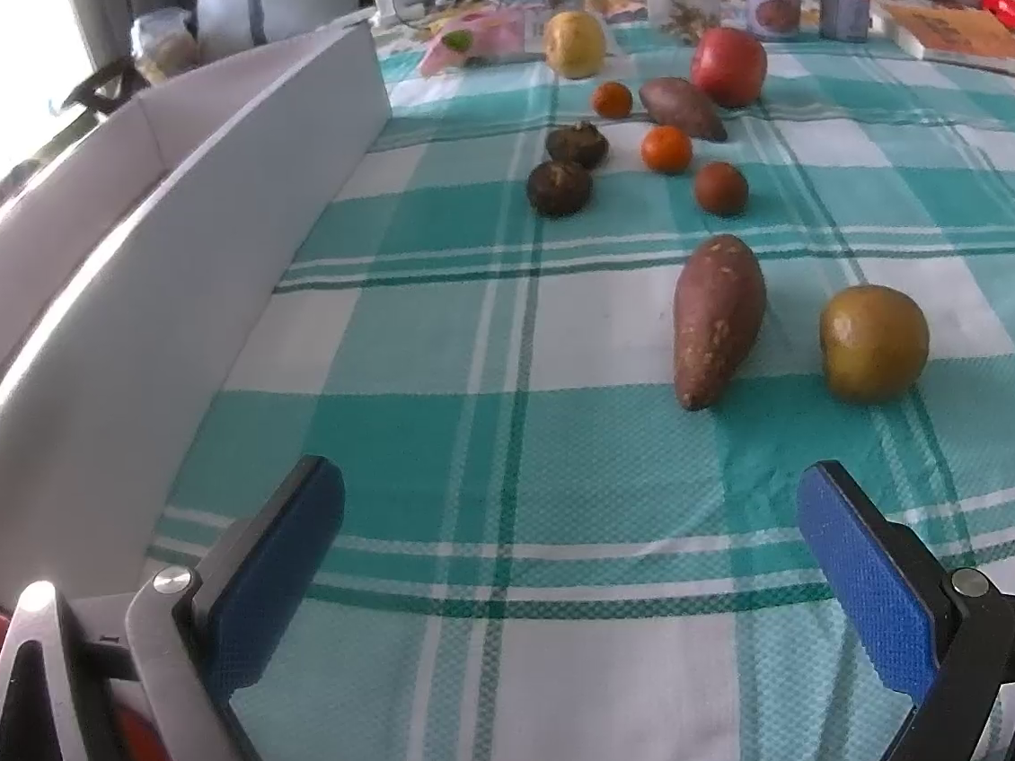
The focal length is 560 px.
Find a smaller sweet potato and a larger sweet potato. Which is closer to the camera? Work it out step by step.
Smaller sweet potato: at (671, 101), depth ≈ 37.7 cm
Larger sweet potato: at (720, 296), depth ≈ 21.5 cm
Comparison: 21.5 < 37.7
Answer: larger sweet potato
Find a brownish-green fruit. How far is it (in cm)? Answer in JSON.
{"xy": [870, 328], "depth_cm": 18.4}
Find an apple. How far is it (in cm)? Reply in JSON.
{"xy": [731, 61], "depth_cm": 38.2}
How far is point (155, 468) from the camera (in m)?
0.20
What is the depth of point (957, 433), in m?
0.18
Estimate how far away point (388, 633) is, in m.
0.16
